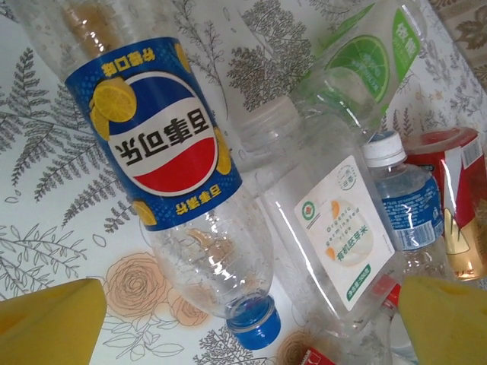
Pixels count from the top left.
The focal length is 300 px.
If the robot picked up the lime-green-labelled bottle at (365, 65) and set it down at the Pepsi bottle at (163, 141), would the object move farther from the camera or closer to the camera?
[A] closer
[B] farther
A
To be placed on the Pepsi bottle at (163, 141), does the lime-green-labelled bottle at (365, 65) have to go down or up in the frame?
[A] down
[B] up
A
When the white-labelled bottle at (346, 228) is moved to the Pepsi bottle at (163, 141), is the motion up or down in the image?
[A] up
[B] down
A
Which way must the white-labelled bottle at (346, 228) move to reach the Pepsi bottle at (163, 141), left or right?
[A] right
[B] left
B
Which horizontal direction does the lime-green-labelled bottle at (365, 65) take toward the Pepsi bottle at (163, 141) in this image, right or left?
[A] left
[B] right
A
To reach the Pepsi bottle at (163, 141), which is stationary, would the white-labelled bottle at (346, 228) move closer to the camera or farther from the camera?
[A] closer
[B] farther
A
